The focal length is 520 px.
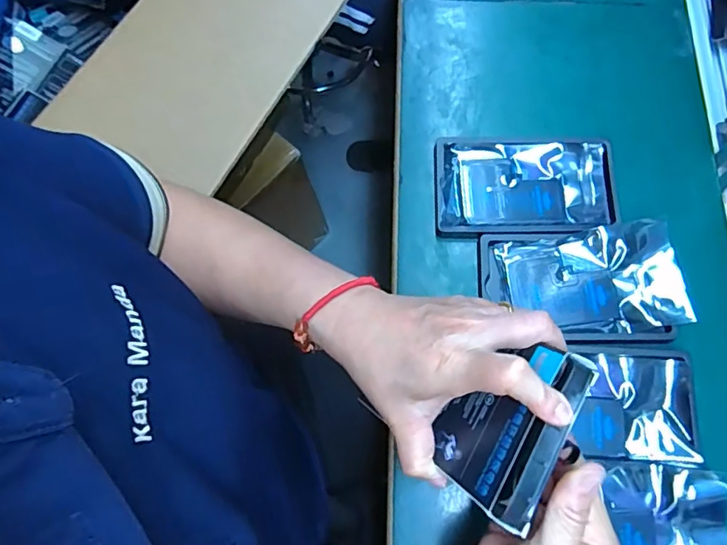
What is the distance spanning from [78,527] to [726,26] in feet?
2.085

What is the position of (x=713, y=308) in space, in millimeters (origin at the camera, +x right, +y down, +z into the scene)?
(303, 31, 414)

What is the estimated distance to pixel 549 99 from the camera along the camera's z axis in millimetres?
490

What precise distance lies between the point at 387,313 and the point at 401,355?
1.25 inches

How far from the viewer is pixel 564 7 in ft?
1.698

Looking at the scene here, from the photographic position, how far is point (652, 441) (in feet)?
1.218

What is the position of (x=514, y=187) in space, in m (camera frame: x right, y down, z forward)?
(0.135, -0.076, 0.452)

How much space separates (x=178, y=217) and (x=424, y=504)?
274 millimetres

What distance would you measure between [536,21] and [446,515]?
47.5 centimetres

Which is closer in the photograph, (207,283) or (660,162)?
(207,283)

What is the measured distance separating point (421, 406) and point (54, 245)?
7.71 inches

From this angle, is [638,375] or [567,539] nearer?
[567,539]

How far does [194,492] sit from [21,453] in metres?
0.083

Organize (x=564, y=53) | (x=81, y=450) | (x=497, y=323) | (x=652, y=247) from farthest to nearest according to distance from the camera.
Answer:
(x=564, y=53)
(x=652, y=247)
(x=497, y=323)
(x=81, y=450)

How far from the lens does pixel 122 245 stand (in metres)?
0.279

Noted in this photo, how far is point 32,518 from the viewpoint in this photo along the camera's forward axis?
183 millimetres

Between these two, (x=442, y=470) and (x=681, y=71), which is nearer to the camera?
(x=442, y=470)

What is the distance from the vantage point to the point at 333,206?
50.19 inches

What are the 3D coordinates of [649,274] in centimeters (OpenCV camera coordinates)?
(24.1, 0.2, 40.9)

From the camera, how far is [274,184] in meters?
0.933

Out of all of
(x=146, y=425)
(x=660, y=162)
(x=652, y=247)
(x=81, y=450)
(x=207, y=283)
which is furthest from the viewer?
(x=660, y=162)

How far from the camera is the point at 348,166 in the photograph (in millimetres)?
1273

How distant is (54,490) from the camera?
0.186 m
